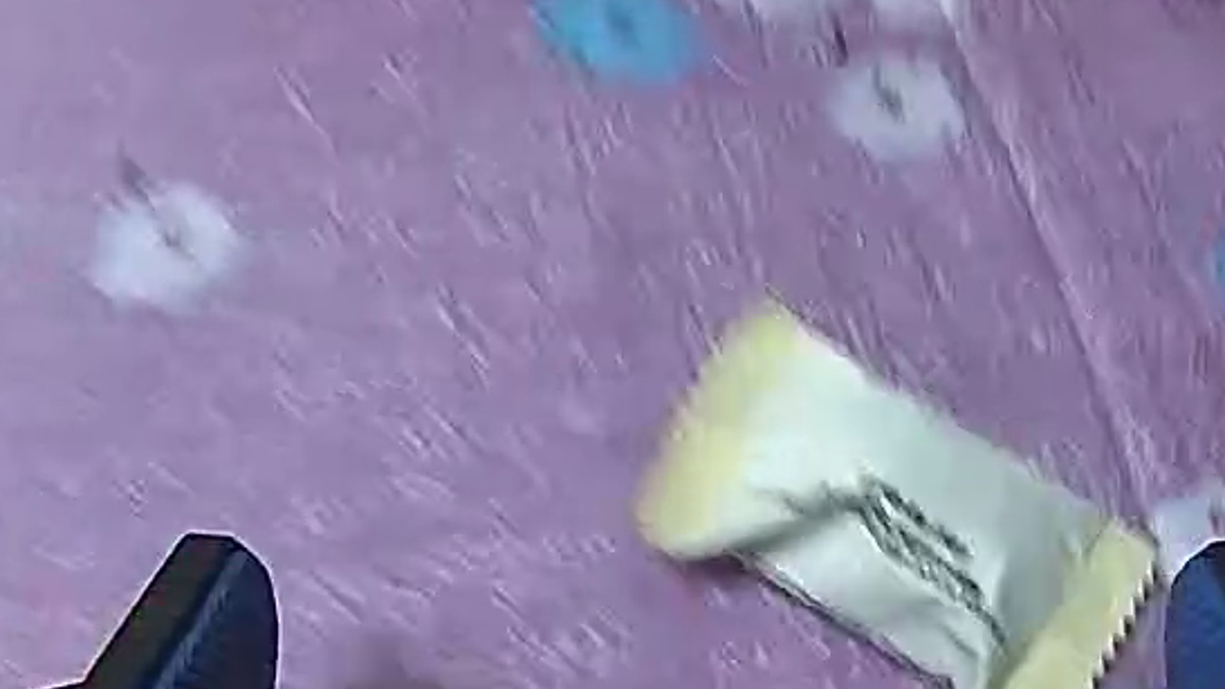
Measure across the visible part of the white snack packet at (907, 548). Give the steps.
Actual size: about 5.8 cm
Endpoints: (678, 406), (1105, 672)
Size in the image = sqrt((1105 - 678)^2 + (672 - 406)^2) = 503 px
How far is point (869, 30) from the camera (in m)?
0.214
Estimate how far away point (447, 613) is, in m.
0.146
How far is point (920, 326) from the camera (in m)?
0.180
